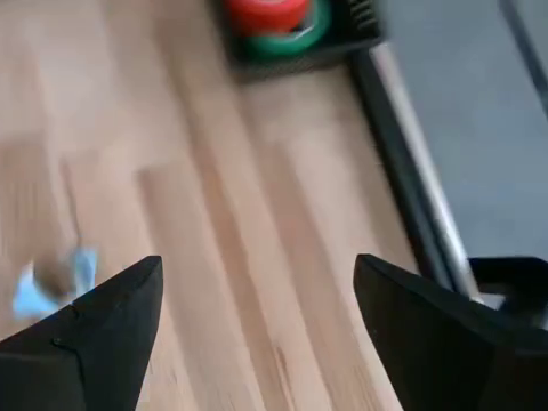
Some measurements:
Input: How much left-right adjustment before the fingers are lined up with the green roll at (272, 45)?
Output: Right: 2.1 cm.
Input: Can you tell how far the green roll at (272, 45) is from the camera?
Output: 26.5 cm.
Input: need the TCP aimed at the green roll at (272, 45), camera frame up or down?
Output: Up.
Input: Along the tool's pointing axis, how far past the tip is the red tape roll at (262, 16)?
Output: 18.3 cm.
